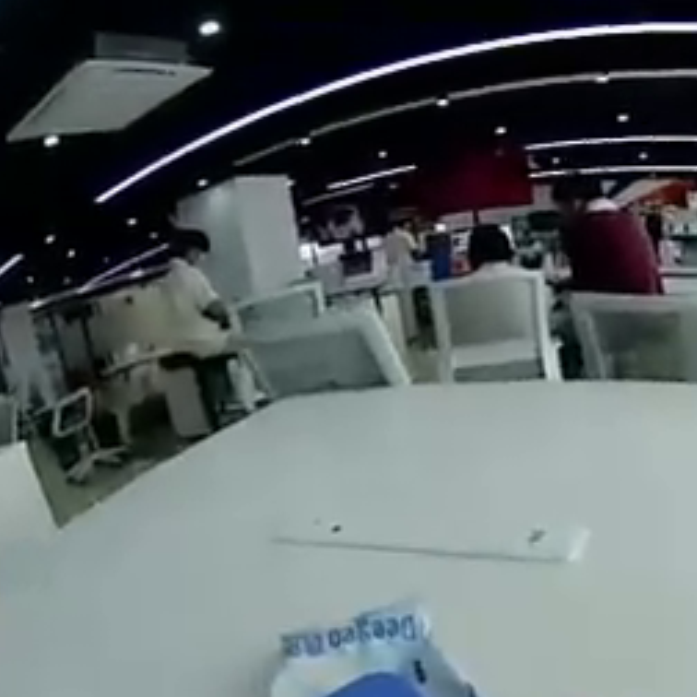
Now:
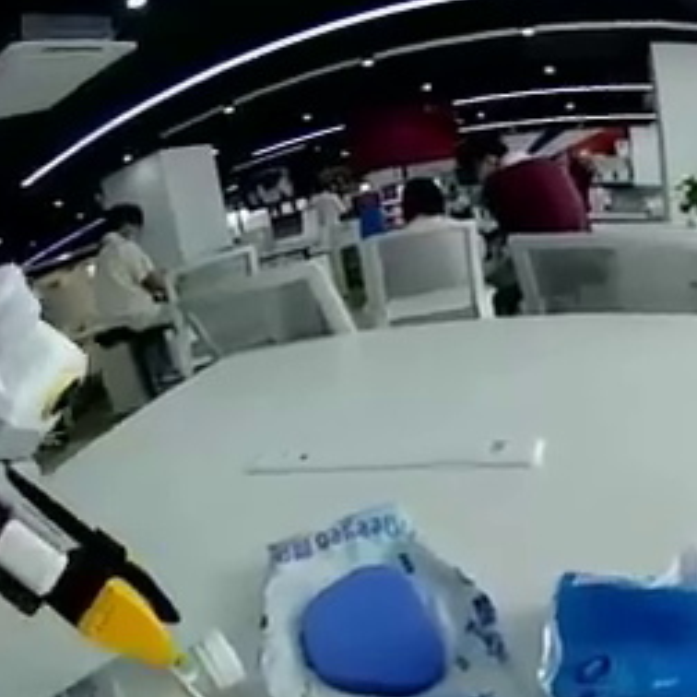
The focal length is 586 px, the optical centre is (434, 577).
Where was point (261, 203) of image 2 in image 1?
[332, 238]
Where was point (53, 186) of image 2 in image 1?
[127, 204]
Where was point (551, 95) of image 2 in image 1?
[624, 143]
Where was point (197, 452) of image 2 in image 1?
[234, 508]
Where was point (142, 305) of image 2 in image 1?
[206, 333]
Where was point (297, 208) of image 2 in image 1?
[367, 246]
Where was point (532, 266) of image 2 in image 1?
[593, 326]
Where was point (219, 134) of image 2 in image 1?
[294, 165]
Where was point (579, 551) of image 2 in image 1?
[601, 675]
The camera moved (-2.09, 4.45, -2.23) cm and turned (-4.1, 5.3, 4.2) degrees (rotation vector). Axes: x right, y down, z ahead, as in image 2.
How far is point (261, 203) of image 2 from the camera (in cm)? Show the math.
Same point in image 1: (332, 238)
Lens distortion: too large to triangulate
Depth by eye ≈ 361.3 cm
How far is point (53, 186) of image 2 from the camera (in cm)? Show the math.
Same point in image 1: (127, 204)
Lens distortion: too large to triangulate
Depth by eye ≈ 390.1 cm
